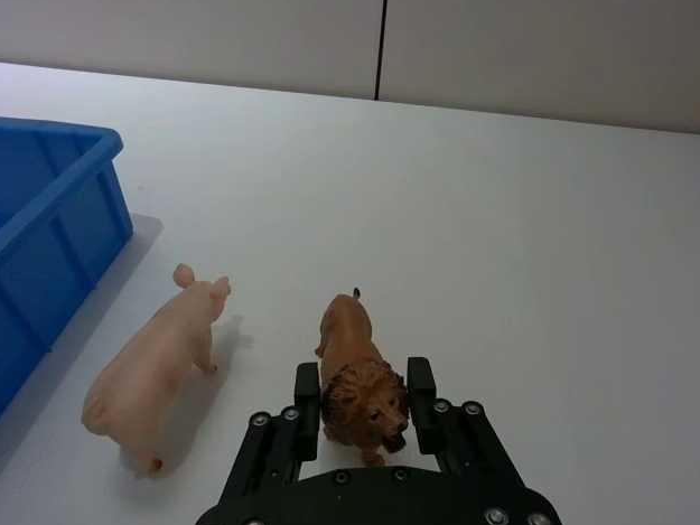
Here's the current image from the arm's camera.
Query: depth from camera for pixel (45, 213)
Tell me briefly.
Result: 21.0 cm from the camera.
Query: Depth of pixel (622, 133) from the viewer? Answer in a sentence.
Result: The depth is 44.8 cm.
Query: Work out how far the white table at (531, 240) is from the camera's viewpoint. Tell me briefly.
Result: Close to 32.3 cm.
